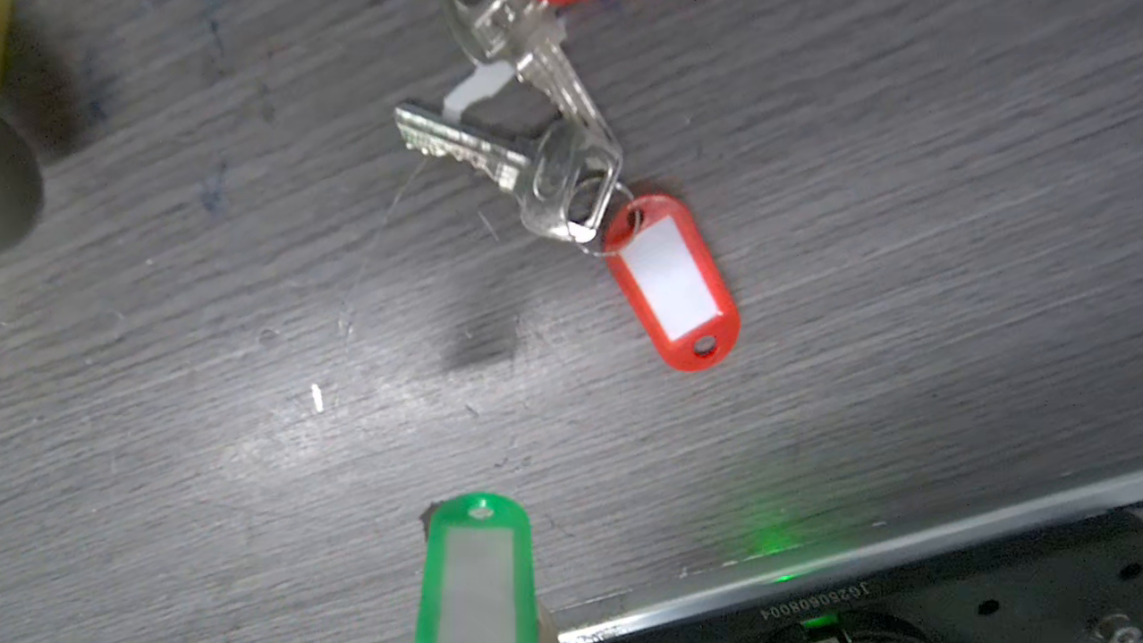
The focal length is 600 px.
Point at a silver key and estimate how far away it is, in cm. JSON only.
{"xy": [542, 173], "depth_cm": 14.1}
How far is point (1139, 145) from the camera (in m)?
0.14
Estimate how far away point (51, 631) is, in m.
0.21
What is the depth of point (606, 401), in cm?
17.0
